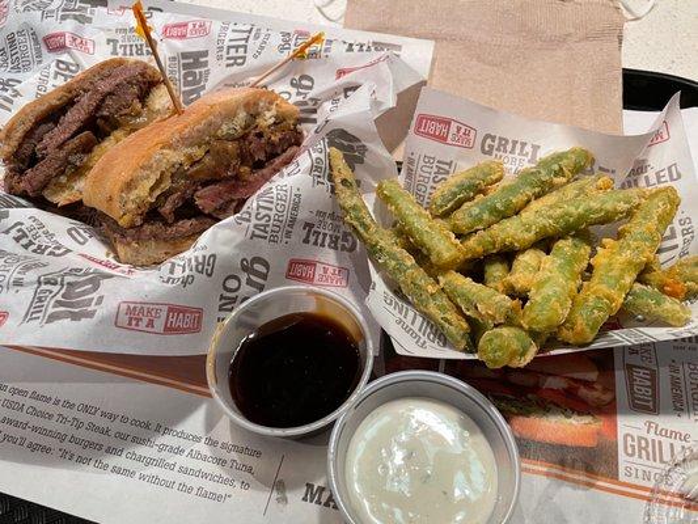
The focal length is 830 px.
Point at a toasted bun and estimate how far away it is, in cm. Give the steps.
Pixel: (174, 148)
Edge pixels: (85, 203), (271, 91)
Apparent span = sqrt((271 - 85)^2 + (203 - 91)^2) = 217 px
True span ≈ 9.6 cm
Distance = focal length * true span / apparent span = 830 * 9.6 / 217 = 36.7 cm
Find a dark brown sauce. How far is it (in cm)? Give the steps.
Pixel: (293, 370)
Edge pixels: (233, 397), (356, 343)
Apparent span = sqrt((356 - 233)^2 + (397 - 343)^2) = 134 px
True span ≈ 5.3 cm
Distance = focal length * true span / apparent span = 830 * 5.3 / 134 = 32.8 cm
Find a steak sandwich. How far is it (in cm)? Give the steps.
Pixel: (190, 172)
Edge pixels: (104, 227), (292, 106)
Apparent span = sqrt((292 - 104)^2 + (227 - 106)^2) = 224 px
True span ≈ 10.0 cm
Distance = focal length * true span / apparent span = 830 * 10.0 / 224 = 37.1 cm
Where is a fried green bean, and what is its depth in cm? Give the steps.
Pixel: (396, 258)
Edge pixels: (330, 148), (464, 347)
Apparent span = sqrt((464 - 330)^2 + (347 - 148)^2) = 240 px
True span ≈ 9.3 cm
Distance = focal length * true span / apparent span = 830 * 9.3 / 240 = 32.2 cm
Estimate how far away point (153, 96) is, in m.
0.41
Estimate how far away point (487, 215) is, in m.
0.32
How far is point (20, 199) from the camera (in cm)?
39.3
